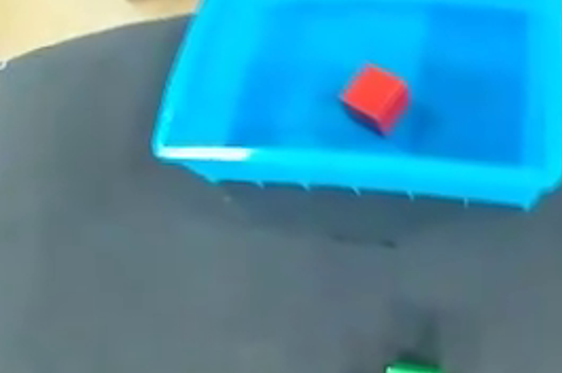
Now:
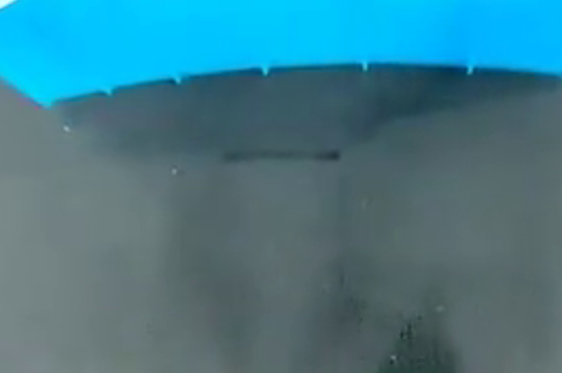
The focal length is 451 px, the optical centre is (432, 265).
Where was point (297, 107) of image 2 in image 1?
[373, 213]
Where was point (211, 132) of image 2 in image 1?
[326, 221]
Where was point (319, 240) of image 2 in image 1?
[381, 286]
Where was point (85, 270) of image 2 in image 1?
[248, 285]
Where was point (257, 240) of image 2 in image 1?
[350, 282]
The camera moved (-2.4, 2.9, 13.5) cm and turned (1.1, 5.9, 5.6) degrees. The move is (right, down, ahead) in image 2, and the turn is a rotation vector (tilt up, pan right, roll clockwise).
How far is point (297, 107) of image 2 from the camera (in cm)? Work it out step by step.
Match in image 1: (373, 213)
Lens distortion: too large to triangulate
Estimated depth: about 13.2 cm
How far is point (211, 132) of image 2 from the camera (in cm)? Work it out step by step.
Match in image 1: (326, 221)
Lens distortion: too large to triangulate
Estimated depth: about 12.9 cm
